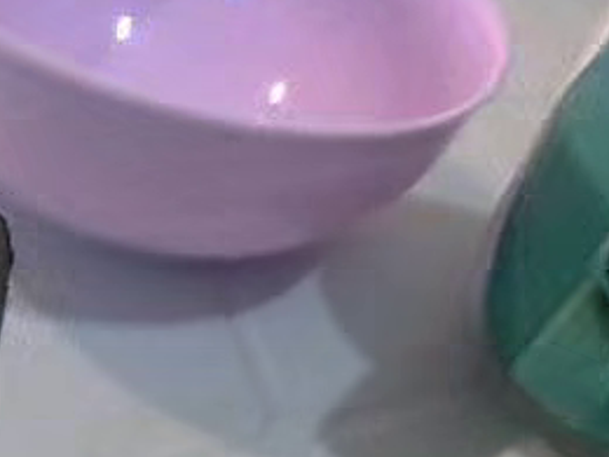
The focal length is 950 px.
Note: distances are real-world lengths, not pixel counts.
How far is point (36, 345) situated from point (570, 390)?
106 mm

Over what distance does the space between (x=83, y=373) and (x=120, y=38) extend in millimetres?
111

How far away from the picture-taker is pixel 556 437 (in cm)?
21.7

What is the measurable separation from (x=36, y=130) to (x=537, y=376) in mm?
109

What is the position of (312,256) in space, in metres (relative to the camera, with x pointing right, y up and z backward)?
(0.002, -0.007, -0.238)

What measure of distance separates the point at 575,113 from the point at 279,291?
0.254 ft

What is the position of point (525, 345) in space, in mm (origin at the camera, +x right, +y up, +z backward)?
(44, -24, -197)

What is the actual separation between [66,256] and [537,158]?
0.344 feet

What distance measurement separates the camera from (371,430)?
0.662 ft

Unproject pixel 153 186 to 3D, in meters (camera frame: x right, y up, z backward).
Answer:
(-0.028, 0.008, -0.175)

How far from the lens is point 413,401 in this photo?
21.2cm

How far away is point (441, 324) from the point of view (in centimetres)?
23.4

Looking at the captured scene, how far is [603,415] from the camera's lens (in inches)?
7.49

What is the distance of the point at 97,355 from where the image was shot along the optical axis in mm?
192

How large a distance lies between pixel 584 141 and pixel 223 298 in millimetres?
85

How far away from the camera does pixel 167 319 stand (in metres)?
0.206

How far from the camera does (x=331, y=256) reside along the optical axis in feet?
0.789

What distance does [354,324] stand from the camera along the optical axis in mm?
224
